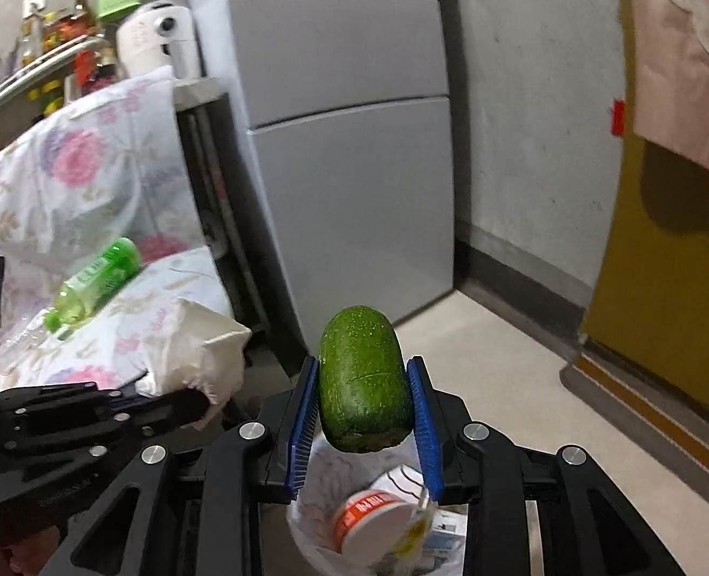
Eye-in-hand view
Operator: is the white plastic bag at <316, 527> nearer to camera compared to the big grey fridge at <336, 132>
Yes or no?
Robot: yes
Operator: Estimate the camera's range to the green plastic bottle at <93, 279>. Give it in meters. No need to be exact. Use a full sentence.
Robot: The green plastic bottle at <93, 279> is at a depth of 0.40m.
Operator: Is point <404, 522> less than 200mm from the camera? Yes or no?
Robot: no
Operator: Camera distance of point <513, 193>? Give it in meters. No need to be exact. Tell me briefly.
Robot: In camera coordinates, point <513, 193> has a depth of 0.79m.
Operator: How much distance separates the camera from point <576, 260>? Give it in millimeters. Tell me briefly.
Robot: The distance from the camera to point <576, 260> is 694mm.
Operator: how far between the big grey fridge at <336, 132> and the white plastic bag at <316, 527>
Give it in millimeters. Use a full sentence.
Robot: The estimated distance from the white plastic bag at <316, 527> to the big grey fridge at <336, 132> is 663mm.
